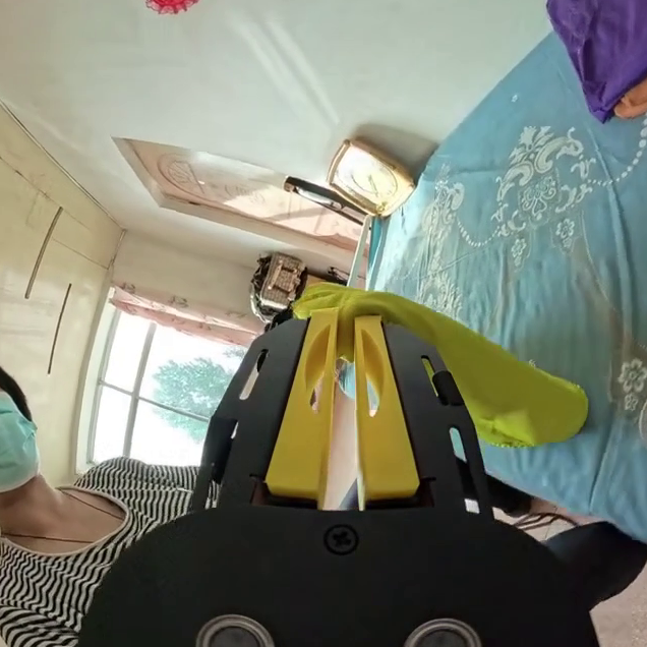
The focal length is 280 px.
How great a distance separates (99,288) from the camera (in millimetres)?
3697

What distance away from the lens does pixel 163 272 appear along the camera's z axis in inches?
154.56

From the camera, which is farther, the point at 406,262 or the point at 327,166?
the point at 327,166

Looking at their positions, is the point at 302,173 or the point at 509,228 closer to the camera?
the point at 509,228

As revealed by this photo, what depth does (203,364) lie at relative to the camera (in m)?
4.176

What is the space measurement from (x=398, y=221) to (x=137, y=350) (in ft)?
14.552

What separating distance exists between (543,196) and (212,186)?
101.44 inches

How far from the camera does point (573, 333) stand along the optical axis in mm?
363

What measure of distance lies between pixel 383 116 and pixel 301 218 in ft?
5.150

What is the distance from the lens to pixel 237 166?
192.1cm

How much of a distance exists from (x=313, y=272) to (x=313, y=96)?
2.600 metres

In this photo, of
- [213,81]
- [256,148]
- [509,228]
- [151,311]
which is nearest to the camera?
[509,228]

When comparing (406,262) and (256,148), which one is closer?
(406,262)

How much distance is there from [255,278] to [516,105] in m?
3.135

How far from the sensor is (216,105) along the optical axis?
1176mm

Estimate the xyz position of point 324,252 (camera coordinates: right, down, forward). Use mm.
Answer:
(0, -776, 3064)

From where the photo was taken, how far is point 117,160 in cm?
185.6

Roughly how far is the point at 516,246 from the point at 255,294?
313.7cm

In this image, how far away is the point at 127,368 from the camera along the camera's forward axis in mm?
4050

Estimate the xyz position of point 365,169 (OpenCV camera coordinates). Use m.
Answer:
(0.213, -0.808, 1.353)

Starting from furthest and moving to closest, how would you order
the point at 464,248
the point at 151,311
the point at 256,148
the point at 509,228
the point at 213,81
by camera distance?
the point at 151,311 > the point at 256,148 > the point at 213,81 > the point at 464,248 > the point at 509,228

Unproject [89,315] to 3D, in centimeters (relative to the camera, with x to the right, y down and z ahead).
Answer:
(-367.8, -10.4, 360.1)

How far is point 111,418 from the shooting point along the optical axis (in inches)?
155.69
